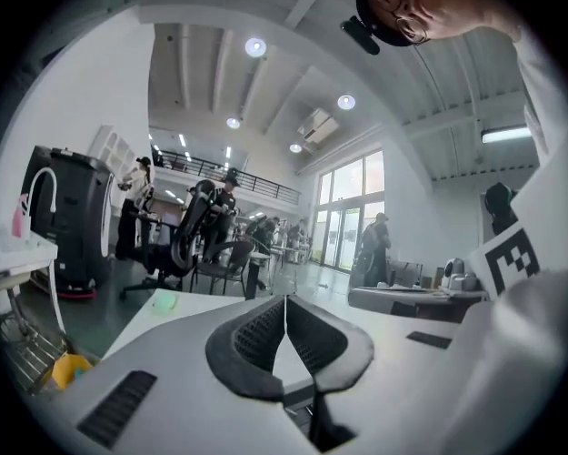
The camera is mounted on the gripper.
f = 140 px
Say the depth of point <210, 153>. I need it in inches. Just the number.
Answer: 202.8
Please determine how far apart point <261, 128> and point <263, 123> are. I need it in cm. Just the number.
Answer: 33.0
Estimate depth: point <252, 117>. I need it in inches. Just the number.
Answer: 196.6
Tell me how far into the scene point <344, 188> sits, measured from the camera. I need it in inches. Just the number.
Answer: 198.2
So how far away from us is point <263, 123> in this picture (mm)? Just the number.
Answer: 5278
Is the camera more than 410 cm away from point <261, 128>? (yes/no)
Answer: Yes
